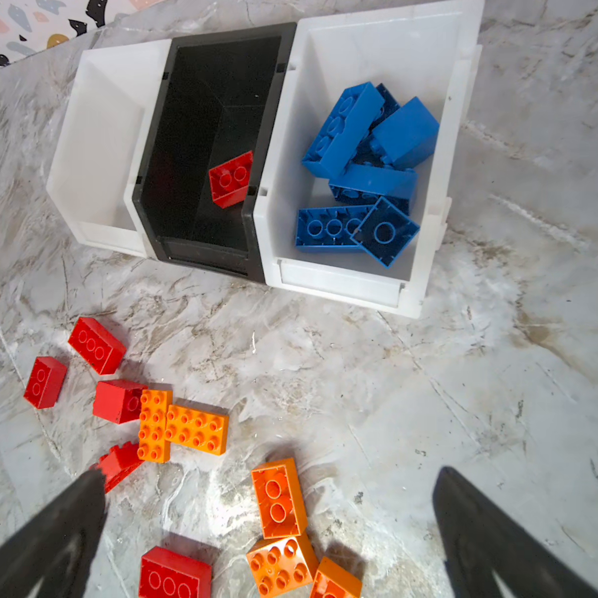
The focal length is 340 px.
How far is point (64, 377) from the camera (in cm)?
40.7
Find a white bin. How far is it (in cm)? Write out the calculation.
Position in the image: (411, 48)
Endpoints: (275, 120), (452, 159)
Size in the image = √((452 − 275)² + (159 − 120)²) = 181 px
Real size ≈ 12.1 cm
Depth = focal length × real size / size in the image = 340 × 12.1 / 181 = 22.7 cm
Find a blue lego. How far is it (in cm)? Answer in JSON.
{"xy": [358, 106], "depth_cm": 24.0}
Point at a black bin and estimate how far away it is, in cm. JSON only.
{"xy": [215, 108], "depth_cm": 34.9}
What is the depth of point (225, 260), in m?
0.293
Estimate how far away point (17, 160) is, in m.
0.508
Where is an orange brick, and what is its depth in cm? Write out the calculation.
Position in the image: (275, 476)
Endpoints: (258, 504), (302, 495)
Size in the image = √((302 − 258)² + (504 − 495)²) = 45 px
Real size ≈ 3.6 cm
Depth = focal length × real size / size in the image = 340 × 3.6 / 45 = 27.2 cm
